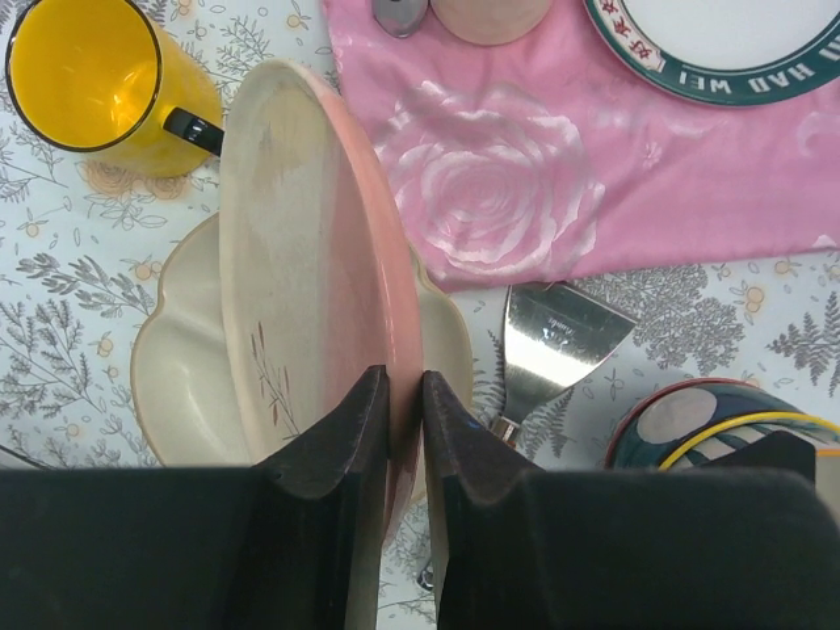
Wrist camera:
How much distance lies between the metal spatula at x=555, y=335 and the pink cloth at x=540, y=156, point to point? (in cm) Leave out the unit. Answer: 11.5
